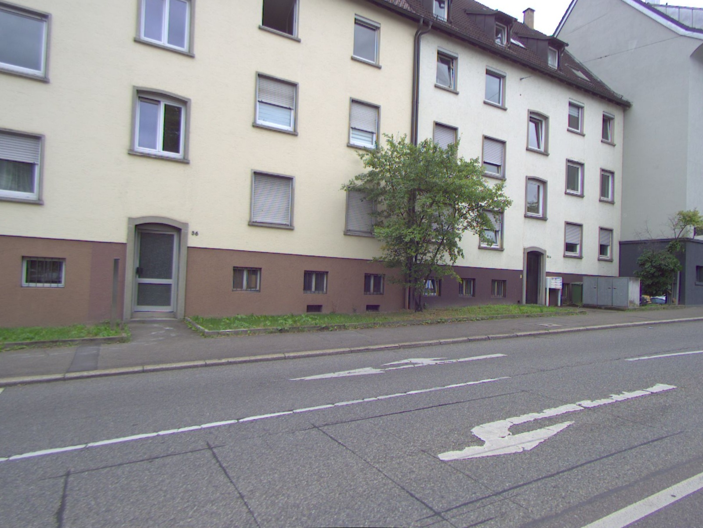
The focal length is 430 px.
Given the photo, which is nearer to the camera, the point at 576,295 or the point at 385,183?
the point at 385,183

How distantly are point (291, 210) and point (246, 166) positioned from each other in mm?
1850

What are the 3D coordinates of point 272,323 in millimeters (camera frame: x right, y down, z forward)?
(-1922, 1389, 10503)

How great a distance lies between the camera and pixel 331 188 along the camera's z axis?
47.7 ft

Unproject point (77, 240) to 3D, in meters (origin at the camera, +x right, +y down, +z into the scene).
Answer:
(-6.90, -0.56, 11.07)

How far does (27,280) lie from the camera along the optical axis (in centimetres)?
1074

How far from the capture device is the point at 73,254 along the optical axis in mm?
11041

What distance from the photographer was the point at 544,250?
784 inches

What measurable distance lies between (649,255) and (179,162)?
2002 cm

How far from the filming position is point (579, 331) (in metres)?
11.4

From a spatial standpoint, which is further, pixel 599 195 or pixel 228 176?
pixel 599 195

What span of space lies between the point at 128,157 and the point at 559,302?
17758 millimetres

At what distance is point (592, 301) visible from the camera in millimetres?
19045

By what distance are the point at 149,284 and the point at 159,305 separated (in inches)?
23.5

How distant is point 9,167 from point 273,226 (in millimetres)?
6625

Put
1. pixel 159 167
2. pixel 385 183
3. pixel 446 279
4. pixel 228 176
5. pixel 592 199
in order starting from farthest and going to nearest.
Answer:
pixel 592 199 > pixel 446 279 > pixel 385 183 > pixel 228 176 > pixel 159 167

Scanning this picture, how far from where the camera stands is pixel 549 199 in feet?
65.7

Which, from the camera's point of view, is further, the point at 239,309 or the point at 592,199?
the point at 592,199

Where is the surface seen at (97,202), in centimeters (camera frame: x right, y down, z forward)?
(-654, -152, 1132)

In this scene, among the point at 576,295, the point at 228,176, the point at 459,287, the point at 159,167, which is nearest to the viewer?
the point at 159,167

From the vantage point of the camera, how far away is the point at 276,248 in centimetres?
1360

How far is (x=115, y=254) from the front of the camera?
11490 mm

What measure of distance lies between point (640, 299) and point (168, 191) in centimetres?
1931
